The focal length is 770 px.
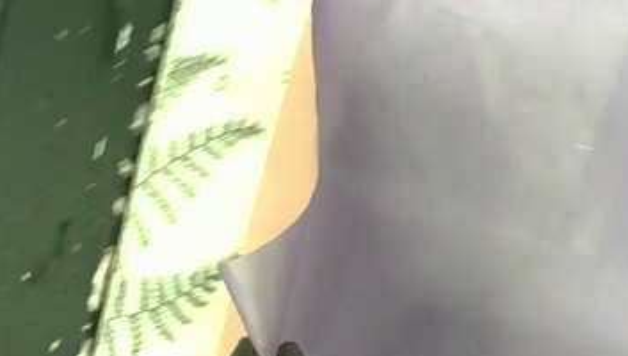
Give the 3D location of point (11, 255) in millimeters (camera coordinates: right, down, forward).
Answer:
(-78, 20, 194)

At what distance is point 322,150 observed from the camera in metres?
0.202

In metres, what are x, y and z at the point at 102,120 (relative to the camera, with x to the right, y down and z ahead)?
(-0.054, -0.015, 0.197)

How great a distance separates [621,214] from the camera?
209 millimetres

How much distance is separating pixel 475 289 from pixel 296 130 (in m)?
0.064

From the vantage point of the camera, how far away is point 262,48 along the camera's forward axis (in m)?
0.202

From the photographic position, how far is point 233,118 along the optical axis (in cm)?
20.0

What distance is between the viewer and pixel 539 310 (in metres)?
0.207

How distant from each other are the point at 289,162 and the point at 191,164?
0.99 inches

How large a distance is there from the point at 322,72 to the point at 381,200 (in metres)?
0.036

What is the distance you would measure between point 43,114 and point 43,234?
30 millimetres

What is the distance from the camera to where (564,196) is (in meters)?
0.208

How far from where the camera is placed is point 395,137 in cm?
20.4

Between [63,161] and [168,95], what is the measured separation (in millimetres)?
32

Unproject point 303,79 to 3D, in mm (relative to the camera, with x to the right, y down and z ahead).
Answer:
(-3, -25, 202)

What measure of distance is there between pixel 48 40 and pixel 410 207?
0.102 m

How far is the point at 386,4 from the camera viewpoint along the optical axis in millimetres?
205

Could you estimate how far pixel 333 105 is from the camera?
7.98 inches
